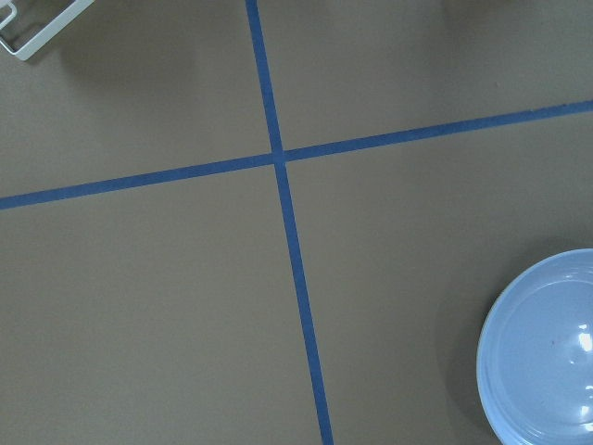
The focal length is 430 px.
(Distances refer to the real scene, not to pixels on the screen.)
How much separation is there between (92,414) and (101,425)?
0.01 m

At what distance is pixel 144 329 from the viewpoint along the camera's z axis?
14.92 inches

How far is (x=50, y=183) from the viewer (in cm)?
37.6

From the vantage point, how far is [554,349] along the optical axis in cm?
39.4

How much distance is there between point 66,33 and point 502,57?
39.3 cm

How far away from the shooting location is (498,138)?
15.59 inches

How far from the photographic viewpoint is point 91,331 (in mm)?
376

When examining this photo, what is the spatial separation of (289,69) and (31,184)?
0.25m

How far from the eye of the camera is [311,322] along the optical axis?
1.271ft

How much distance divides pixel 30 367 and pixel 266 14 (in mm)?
375

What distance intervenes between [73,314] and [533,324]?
41.1 cm

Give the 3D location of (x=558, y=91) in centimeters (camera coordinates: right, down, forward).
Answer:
(24.3, -12.4, 39.9)

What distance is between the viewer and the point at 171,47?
1.255ft

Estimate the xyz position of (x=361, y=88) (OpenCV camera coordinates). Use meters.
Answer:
(0.059, -0.124, 0.391)

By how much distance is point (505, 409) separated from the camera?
38.8cm

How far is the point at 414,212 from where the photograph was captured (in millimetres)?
392

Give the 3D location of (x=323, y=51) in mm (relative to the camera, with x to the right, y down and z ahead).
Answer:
(24, -157, 390)

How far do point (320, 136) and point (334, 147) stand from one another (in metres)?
0.02
